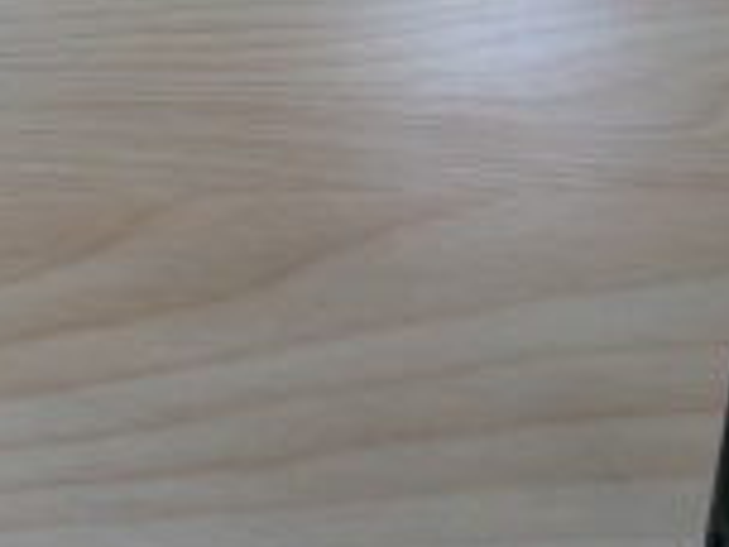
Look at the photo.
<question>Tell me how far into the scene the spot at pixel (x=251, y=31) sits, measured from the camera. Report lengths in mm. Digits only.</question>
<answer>211</answer>
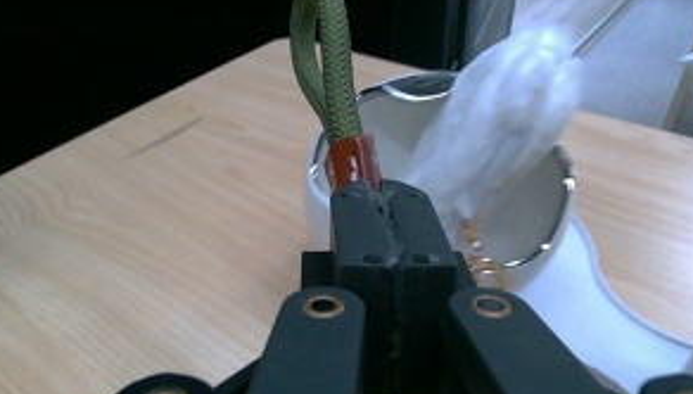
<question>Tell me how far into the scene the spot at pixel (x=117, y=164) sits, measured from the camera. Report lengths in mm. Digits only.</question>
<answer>435</answer>
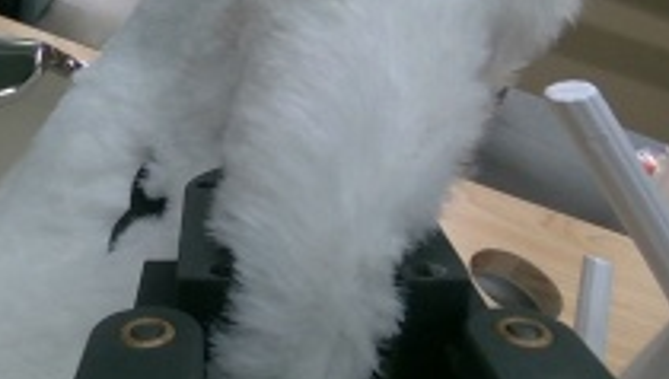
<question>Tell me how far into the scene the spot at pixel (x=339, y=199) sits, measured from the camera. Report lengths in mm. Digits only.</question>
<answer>83</answer>
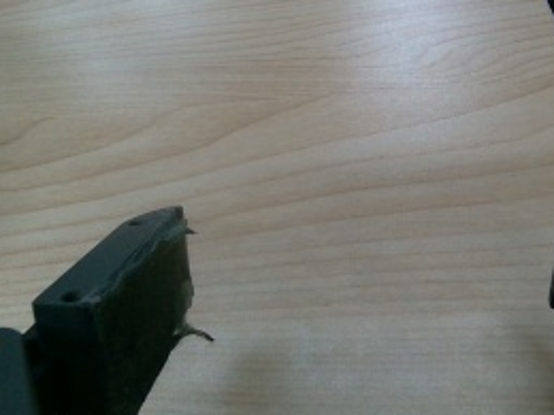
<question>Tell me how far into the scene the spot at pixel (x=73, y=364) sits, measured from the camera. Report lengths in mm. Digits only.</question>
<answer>67</answer>
